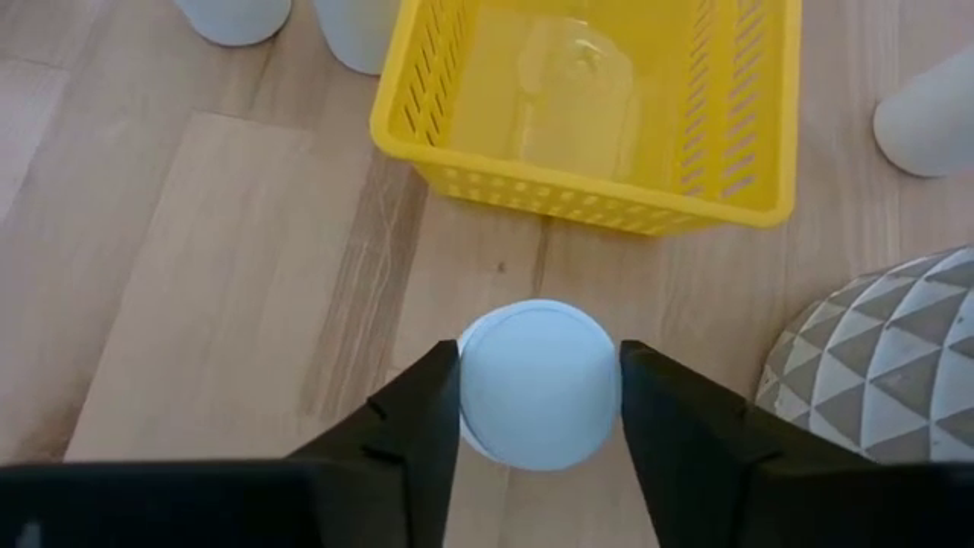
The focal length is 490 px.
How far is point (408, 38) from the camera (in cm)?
13.2
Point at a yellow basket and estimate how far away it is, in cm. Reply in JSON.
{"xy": [589, 111], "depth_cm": 19.6}
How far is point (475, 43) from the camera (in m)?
0.198
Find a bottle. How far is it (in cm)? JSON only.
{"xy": [924, 116], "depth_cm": 18.4}
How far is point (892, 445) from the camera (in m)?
0.111
